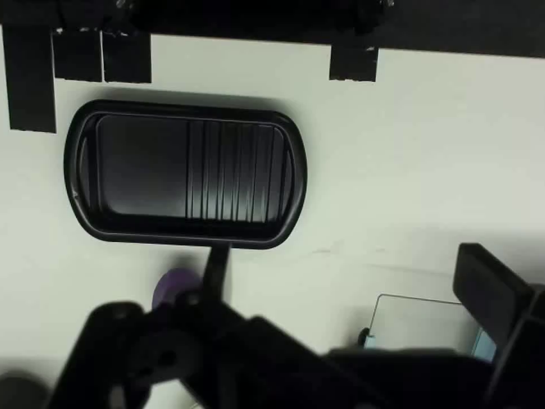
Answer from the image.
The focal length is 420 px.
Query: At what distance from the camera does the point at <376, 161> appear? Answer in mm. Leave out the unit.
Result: 476
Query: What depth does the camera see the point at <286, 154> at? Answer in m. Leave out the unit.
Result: 0.458
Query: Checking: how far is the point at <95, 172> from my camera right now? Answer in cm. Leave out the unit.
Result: 45.9
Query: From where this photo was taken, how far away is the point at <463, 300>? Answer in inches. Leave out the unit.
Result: 6.1
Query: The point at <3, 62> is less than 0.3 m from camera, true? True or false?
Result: False.
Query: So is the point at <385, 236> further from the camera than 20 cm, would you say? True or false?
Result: True.
